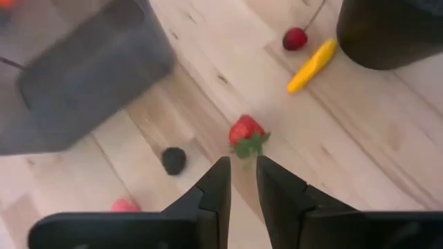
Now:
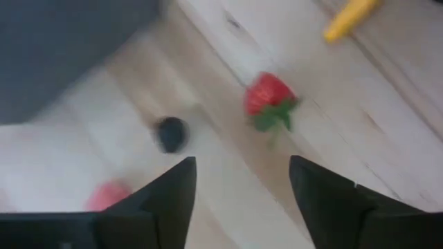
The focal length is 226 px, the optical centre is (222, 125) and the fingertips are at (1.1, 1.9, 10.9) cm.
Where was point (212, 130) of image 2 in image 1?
[205, 158]
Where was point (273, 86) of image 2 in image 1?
[249, 124]
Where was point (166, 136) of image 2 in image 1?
[171, 162]
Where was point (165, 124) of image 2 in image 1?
[171, 153]
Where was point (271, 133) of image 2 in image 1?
[247, 160]
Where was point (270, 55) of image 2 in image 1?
[249, 102]
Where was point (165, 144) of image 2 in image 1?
[170, 168]
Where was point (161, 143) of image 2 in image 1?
[167, 167]
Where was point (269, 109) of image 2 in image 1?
[247, 142]
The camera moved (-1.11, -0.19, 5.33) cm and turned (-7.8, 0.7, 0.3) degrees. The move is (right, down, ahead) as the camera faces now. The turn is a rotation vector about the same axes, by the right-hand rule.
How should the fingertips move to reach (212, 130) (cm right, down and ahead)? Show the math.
Same point in image 1: (205, 158)
Lens distortion: small
Without the rotation = (205, 158) rotated by (7.8, -0.7, -0.3) degrees = (203, 127)
Parallax in x = 203 - 212 = -9 px, too small to triangulate
Depth ≈ 16.8 cm
Right of the camera = (x - centre x) · depth / focal length = (212 - 222) · 16.8 / 226 = -0.7 cm
Down from the camera = (y - centre y) · depth / focal length = (130 - 125) · 16.8 / 226 = 0.4 cm
From the fingertips = (right, down, depth) - fingertips = (-0.7, 0.4, 16.8) - (1.1, 1.9, 10.9) = (-1.8, -1.5, 5.9) cm
Would the fingertips close on that exact spot? no
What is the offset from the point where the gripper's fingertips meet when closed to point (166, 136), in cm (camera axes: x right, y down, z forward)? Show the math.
Same point in image 1: (171, 162)
Lens distortion: small
Without the rotation = (171, 162) rotated by (7.8, -0.7, -0.3) degrees = (169, 131)
Parallax in y = 131 - 136 = -5 px, too small to triangulate
Depth ≈ 15.6 cm
Right of the camera = (x - centre x) · depth / focal length = (166 - 222) · 15.6 / 226 = -3.9 cm
Down from the camera = (y - centre y) · depth / focal length = (136 - 125) · 15.6 / 226 = 0.8 cm
From the fingertips = (right, down, depth) - fingertips = (-3.9, 0.8, 15.6) - (1.1, 1.9, 10.9) = (-5.0, -1.1, 4.7) cm
Would the fingertips close on that exact spot? no
